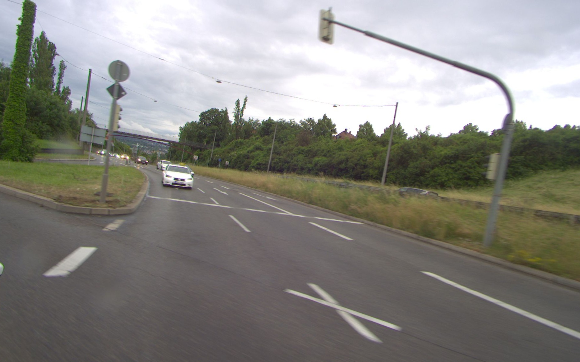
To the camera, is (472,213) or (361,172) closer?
(472,213)

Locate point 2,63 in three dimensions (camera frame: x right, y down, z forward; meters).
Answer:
(-42.64, -16.72, 45.42)

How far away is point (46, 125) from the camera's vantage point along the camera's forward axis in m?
43.0

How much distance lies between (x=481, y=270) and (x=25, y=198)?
525 inches

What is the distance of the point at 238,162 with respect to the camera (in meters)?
78.1

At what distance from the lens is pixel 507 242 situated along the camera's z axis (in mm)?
9275

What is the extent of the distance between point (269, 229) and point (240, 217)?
7.22ft

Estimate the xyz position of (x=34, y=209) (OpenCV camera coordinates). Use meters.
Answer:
(-6.99, 0.77, 8.28)

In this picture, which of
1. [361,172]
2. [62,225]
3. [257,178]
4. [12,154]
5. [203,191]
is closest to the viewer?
[62,225]

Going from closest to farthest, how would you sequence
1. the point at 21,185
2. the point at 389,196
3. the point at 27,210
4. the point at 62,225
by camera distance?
1. the point at 62,225
2. the point at 27,210
3. the point at 21,185
4. the point at 389,196

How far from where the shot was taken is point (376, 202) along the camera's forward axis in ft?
53.5

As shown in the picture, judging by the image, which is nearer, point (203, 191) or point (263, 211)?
point (263, 211)

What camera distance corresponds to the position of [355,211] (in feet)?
52.3

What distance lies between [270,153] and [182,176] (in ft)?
168

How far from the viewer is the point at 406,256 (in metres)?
8.22

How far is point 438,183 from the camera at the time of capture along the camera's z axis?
33290 millimetres

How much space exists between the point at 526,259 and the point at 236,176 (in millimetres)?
32910

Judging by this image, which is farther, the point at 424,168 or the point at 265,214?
the point at 424,168

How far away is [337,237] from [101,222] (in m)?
6.67

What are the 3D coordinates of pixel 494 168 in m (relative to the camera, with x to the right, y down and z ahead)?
(6.66, -0.40, 9.97)

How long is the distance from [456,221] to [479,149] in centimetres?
2646

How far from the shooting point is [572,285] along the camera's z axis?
679 cm

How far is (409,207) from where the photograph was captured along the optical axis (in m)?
14.5
